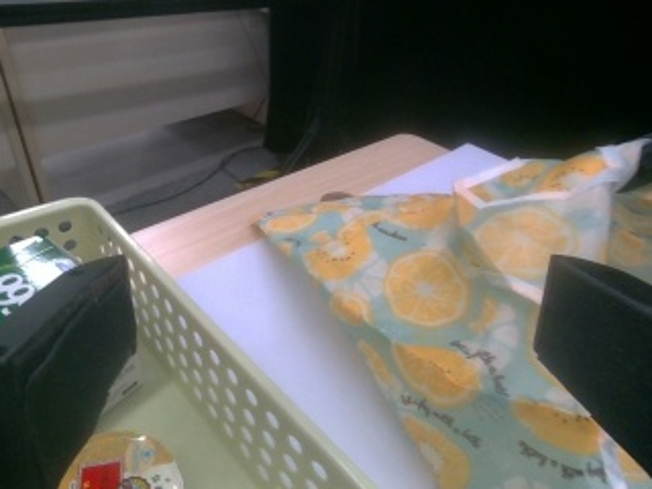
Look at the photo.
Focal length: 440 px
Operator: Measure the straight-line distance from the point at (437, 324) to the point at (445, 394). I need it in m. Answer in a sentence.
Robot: The point at (445, 394) lies at a distance from the point at (437, 324) of about 0.046 m.
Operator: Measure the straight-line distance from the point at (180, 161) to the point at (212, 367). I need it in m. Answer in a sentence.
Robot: The point at (212, 367) lies at a distance from the point at (180, 161) of about 1.807 m.
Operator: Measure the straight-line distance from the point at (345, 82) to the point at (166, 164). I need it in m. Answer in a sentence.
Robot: The point at (166, 164) lies at a distance from the point at (345, 82) of about 0.879 m.
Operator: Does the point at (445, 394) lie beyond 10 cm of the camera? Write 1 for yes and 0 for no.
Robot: 1
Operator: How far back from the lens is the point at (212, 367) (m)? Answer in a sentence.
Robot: The depth of the point at (212, 367) is 0.226 m.
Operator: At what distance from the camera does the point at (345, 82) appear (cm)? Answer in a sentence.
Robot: The range from the camera to the point at (345, 82) is 143.7 cm.
